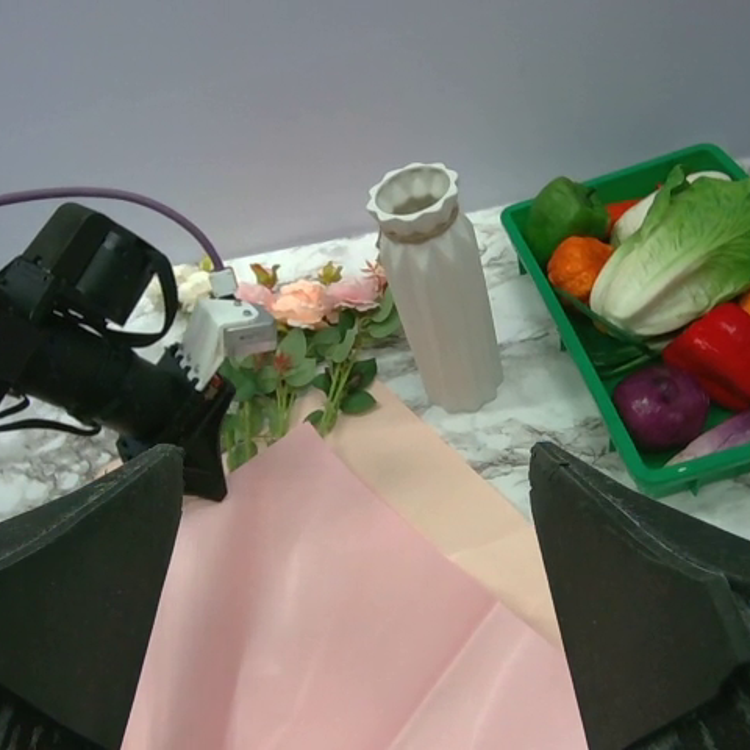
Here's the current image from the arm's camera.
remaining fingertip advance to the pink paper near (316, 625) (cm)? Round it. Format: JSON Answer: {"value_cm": 9}
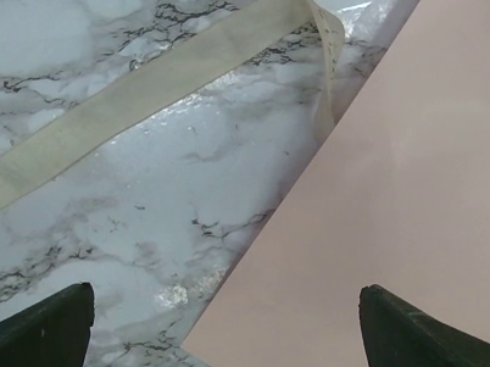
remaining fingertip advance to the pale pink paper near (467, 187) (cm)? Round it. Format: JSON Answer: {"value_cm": 12}
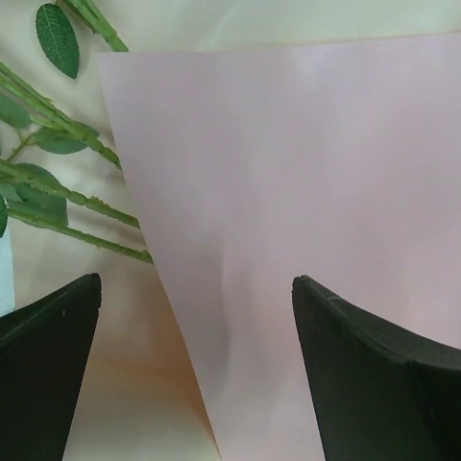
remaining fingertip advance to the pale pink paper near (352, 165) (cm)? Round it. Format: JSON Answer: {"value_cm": 10}
